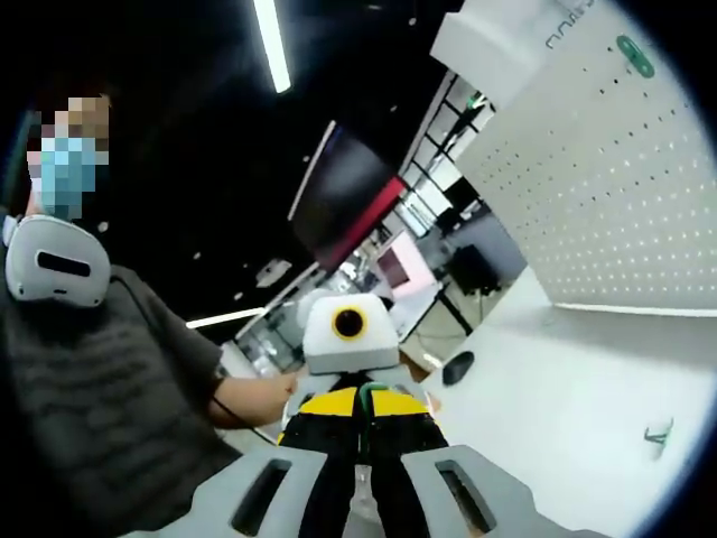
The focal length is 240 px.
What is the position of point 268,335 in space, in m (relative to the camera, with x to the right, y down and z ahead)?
(-2.215, 1.359, 5.155)

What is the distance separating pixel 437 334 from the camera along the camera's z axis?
8.717 feet

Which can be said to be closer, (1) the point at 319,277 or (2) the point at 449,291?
(2) the point at 449,291

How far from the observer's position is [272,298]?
5567 millimetres

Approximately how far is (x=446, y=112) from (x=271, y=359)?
20.252 ft

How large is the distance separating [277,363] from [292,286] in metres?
1.887

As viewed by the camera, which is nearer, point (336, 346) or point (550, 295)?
point (336, 346)

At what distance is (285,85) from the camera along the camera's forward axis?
1360 millimetres

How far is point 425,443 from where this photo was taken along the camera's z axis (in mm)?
62

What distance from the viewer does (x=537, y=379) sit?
0.295m

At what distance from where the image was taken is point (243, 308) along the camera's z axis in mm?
5180

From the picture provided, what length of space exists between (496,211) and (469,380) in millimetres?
357

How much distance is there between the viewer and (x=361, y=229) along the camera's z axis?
2.746 ft

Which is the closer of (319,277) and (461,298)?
(461,298)

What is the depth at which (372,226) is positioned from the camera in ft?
2.629

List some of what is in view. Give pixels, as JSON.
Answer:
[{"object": "white pegboard", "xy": [605, 191]}, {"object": "spare green hook", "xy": [664, 438]}, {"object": "green hook assembly", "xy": [364, 401]}]

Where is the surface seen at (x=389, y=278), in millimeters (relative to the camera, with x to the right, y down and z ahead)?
(119, 3, 1058)

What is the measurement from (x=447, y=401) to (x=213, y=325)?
17.047ft
